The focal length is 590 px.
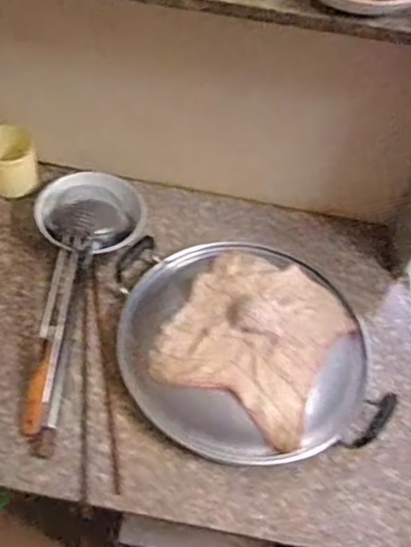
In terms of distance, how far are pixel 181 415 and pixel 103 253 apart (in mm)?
330

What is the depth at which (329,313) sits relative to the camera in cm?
92.7

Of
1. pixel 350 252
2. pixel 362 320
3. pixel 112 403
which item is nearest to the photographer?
pixel 112 403

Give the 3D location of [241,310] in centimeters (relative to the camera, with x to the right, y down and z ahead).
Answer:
(5.2, 5.7, 87.3)

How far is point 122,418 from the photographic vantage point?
0.87 meters

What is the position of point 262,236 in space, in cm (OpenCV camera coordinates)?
(10.2, -6.6, 110.3)

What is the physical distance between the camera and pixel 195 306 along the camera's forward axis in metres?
0.89

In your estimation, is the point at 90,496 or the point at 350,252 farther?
the point at 350,252

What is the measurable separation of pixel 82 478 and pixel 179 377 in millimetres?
201

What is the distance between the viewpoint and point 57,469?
0.81 m

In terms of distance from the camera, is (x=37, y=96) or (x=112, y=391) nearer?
(x=112, y=391)

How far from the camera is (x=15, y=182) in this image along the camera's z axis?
42.25 inches

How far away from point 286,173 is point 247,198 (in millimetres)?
88

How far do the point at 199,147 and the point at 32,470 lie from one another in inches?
25.19

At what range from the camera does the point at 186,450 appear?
0.85 m

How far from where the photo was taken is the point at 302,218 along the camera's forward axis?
113.7 cm

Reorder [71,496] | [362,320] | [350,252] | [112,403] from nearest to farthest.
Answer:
[71,496] < [112,403] < [362,320] < [350,252]

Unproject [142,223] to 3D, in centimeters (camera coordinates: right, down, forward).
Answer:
(-11.2, -8.7, 103.3)

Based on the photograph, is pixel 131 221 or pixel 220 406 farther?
pixel 131 221

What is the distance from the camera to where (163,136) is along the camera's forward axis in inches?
43.41

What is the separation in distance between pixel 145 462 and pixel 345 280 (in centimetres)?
48.4

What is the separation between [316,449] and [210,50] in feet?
2.09

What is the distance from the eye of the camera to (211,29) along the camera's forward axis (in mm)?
944
